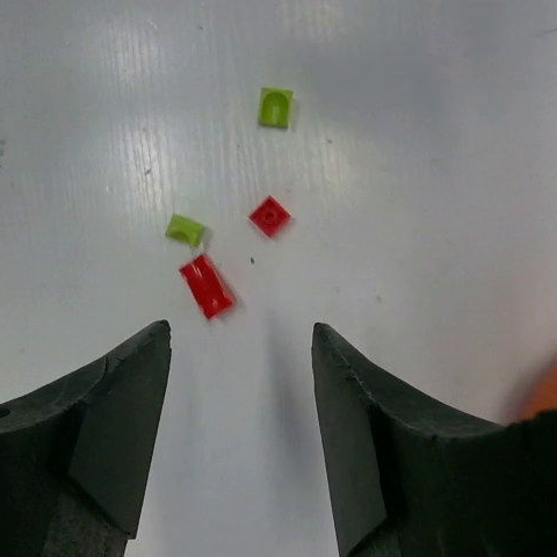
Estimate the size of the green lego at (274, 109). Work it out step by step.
Physical span ≈ 1.7 cm
Edges: (273, 125), (277, 89)
Span in the image = sqrt((277 - 273)^2 + (125 - 89)^2) = 36 px
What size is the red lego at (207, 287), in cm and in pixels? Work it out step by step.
Physical span ≈ 3.2 cm
Edges: (190, 262), (223, 312)
Span in the image = sqrt((223 - 190)^2 + (312 - 262)^2) = 60 px
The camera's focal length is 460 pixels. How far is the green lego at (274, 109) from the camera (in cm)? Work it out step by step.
Distance = focal length * physical span / span in the image = 460 * 1.7 / 36 = 21.7 cm
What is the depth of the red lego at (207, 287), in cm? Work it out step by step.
Distance = focal length * physical span / span in the image = 460 * 3.2 / 60 = 24.5 cm
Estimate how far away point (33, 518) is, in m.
0.064
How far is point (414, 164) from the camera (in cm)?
23.9
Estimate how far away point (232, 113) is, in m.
0.242
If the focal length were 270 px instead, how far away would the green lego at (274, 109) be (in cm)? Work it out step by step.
Distance = focal length * physical span / span in the image = 270 * 1.7 / 36 = 12.8 cm
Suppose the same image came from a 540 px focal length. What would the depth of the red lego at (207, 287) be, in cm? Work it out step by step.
Distance = focal length * physical span / span in the image = 540 * 3.2 / 60 = 28.8 cm
